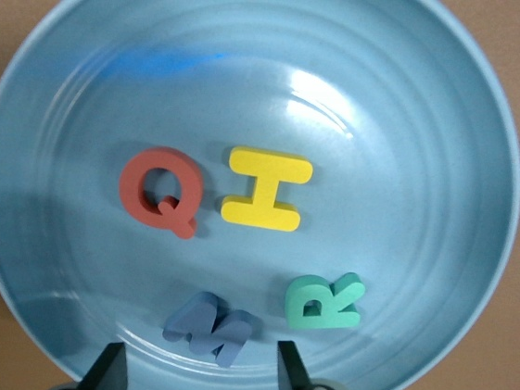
The distance separating the blue plate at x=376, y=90 from the fingertips is 13.1 cm.
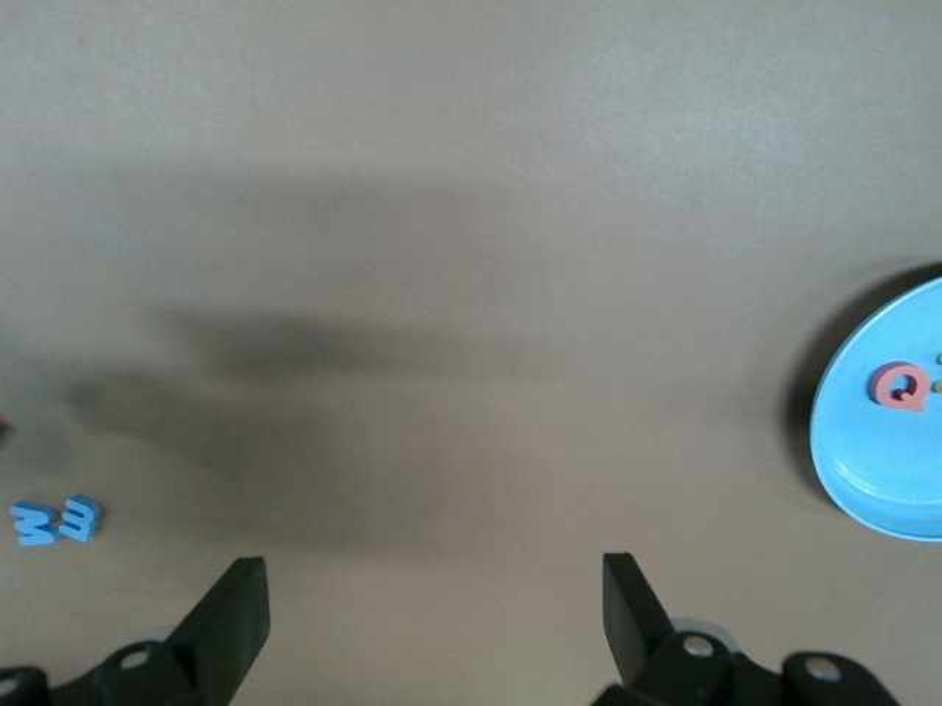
The distance separating the blue plate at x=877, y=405 from the fingertips is 36.5 cm.
